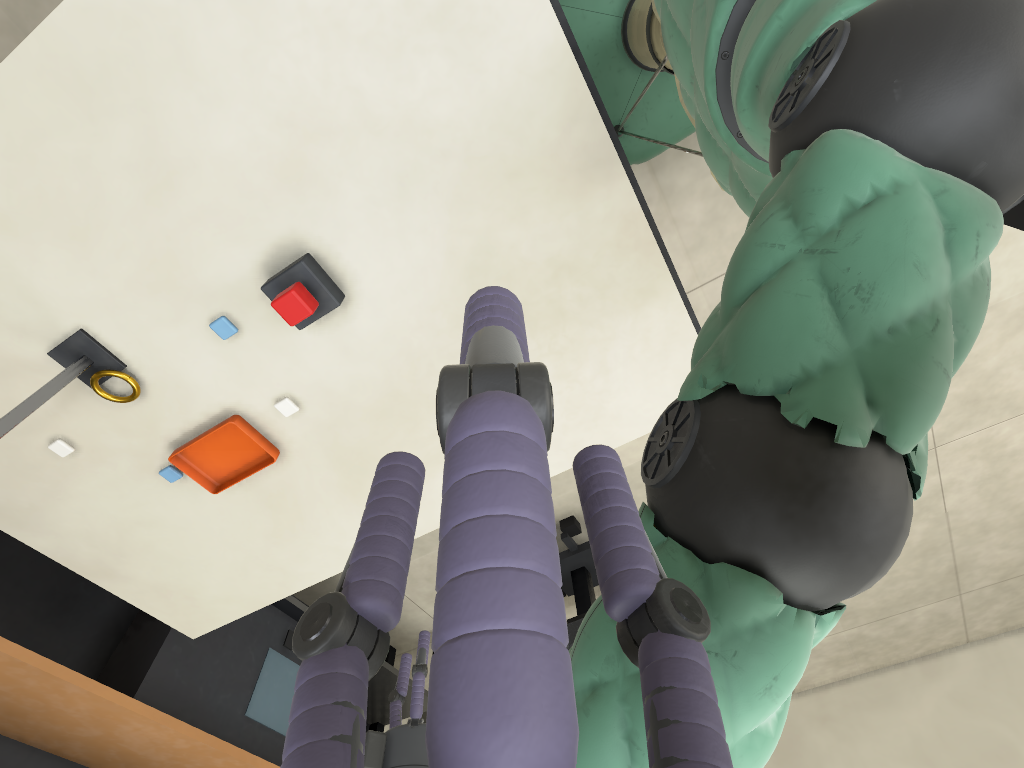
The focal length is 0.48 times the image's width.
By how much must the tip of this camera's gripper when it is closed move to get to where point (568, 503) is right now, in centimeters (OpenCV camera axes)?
(24.7, 49.9, 208.4)

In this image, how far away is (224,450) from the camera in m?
1.04

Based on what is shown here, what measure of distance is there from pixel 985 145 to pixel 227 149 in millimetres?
835

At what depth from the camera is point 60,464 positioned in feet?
3.42

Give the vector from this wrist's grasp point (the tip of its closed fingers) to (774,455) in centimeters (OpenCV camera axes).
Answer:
(9.9, 1.0, 5.5)

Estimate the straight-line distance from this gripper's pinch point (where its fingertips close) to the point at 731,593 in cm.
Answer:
12.2

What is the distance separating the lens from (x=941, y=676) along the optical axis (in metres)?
2.93

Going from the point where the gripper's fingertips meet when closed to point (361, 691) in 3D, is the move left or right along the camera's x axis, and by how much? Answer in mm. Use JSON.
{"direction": "left", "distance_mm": 25}

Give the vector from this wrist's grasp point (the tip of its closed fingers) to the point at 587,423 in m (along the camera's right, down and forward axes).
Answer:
(0.156, 0.064, 0.904)

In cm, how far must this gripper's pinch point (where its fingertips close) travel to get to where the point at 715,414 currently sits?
11.4

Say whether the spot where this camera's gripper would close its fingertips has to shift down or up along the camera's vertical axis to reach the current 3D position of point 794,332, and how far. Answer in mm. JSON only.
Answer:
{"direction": "up", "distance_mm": 36}

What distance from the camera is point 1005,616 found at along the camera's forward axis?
9.293 feet

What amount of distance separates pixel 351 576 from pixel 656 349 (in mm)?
893

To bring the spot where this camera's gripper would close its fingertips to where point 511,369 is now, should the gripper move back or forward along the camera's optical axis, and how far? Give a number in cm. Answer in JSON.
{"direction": "back", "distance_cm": 5.8}

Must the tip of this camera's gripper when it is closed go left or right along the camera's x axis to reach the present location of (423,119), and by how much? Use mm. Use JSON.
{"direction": "left", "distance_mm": 121}

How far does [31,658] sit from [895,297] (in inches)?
69.18

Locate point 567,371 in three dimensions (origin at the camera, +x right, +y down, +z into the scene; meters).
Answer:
(0.104, -0.023, 0.966)

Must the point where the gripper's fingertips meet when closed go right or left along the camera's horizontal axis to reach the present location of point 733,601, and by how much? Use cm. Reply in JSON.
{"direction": "right", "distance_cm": 8.6}

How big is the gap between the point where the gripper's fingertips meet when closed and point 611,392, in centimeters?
88.6

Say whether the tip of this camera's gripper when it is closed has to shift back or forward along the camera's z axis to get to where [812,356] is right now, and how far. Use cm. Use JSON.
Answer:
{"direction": "forward", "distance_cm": 6.2}
